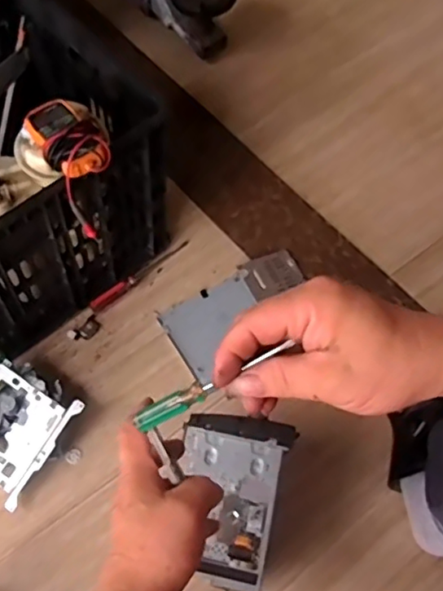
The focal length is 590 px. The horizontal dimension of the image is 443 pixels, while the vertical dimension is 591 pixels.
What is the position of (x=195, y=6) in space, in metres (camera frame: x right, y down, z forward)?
(-0.054, -0.495, 1.106)

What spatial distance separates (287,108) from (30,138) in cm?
55.6

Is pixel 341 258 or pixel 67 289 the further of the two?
pixel 341 258

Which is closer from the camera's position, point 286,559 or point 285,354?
point 285,354

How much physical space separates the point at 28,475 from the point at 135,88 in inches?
20.94

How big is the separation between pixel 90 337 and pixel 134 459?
1.789 feet

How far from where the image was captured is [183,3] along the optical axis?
1112 millimetres

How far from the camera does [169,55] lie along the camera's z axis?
4.075 ft

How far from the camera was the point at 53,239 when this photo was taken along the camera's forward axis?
0.78 m

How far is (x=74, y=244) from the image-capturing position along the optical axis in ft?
2.70

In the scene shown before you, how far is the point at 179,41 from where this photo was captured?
4.075 ft

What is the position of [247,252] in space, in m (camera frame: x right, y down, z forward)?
(0.038, -0.067, 1.018)

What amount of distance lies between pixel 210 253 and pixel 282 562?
0.50 m

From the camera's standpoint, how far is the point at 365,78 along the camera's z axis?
3.901 ft

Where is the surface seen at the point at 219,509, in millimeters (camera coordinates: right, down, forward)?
(-3, 286, 760)

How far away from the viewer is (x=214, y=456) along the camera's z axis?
0.63 metres

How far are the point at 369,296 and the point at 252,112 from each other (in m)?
0.88

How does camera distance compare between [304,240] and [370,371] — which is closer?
[370,371]

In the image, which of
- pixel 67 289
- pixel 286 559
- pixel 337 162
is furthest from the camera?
pixel 337 162

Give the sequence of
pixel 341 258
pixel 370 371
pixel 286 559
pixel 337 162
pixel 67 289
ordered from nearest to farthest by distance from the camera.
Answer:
pixel 370 371
pixel 286 559
pixel 67 289
pixel 341 258
pixel 337 162

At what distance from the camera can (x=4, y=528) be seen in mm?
743

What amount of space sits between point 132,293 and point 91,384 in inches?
6.59

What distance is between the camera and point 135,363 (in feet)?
2.92
